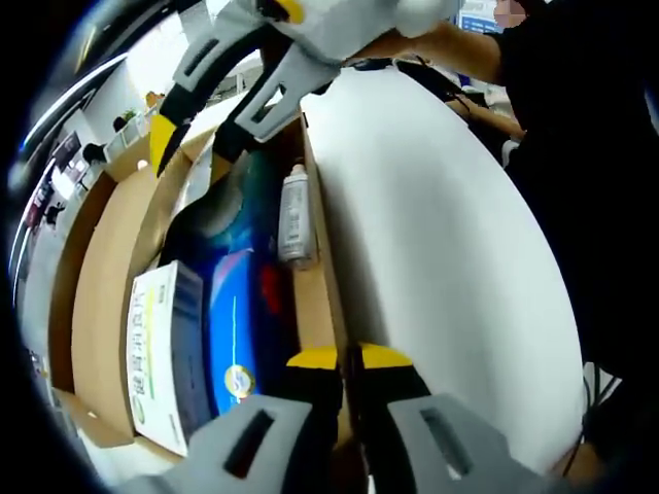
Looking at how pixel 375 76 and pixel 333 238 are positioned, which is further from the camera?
pixel 375 76

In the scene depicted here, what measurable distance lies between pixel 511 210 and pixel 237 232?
0.934 feet

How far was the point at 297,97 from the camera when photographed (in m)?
0.100

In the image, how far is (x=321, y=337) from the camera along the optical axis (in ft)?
0.514

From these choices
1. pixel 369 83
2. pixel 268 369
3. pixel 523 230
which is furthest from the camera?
pixel 369 83

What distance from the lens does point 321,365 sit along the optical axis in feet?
0.263

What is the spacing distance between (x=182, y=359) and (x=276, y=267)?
0.348 ft

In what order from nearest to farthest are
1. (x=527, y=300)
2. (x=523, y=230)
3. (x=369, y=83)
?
(x=527, y=300)
(x=523, y=230)
(x=369, y=83)

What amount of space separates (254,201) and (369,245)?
10.9cm

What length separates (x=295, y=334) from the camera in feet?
0.523

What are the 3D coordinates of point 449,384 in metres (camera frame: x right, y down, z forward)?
(0.082, 0.105, 0.130)

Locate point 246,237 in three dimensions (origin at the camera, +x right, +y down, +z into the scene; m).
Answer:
(-0.074, -0.009, 0.150)

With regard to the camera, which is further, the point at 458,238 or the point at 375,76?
the point at 375,76

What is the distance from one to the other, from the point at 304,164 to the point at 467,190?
0.190m

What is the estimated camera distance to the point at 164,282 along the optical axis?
97mm

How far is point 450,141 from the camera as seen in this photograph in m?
0.261

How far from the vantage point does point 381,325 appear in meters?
0.160

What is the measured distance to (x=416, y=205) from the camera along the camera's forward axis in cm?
21.1

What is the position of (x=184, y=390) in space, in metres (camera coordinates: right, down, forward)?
(-0.086, 0.076, 0.073)

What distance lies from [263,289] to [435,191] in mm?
196

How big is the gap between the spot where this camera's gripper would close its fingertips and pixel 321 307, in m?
0.047

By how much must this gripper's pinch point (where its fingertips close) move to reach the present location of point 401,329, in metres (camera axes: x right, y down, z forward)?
(0.047, 0.012, 0.033)

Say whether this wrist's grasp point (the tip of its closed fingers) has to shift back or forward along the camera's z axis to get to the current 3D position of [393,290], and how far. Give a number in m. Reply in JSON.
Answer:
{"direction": "forward", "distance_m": 0.049}

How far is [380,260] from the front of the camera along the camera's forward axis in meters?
0.187

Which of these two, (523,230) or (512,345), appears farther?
(523,230)

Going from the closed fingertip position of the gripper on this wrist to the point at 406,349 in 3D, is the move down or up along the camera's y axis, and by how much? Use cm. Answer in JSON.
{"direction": "down", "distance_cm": 2.6}

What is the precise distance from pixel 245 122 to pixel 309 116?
0.279 metres
